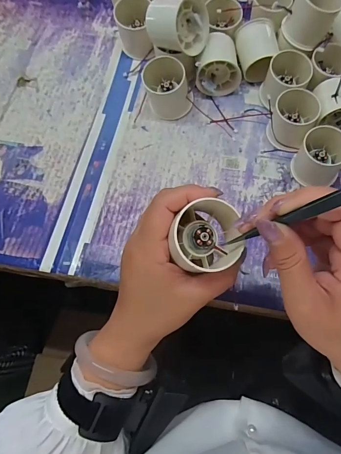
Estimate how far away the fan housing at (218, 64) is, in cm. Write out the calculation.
Opposite edges: (218, 32), (218, 96)
True size ≈ 8.2 cm
Size in the image = 96 - 32 = 64 px
Focal length ≈ 320 px
Depth = focal length * true size / size in the image = 320 * 8.2 / 64 = 41.0 cm
